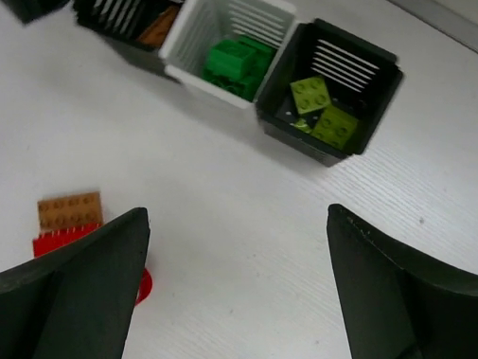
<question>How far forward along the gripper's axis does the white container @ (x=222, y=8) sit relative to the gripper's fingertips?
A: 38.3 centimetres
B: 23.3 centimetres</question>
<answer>B</answer>
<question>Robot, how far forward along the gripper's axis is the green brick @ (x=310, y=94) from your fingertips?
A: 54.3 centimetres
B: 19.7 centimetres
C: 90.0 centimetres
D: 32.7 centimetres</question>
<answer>B</answer>
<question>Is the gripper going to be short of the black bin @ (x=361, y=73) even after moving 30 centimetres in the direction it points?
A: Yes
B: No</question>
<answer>B</answer>
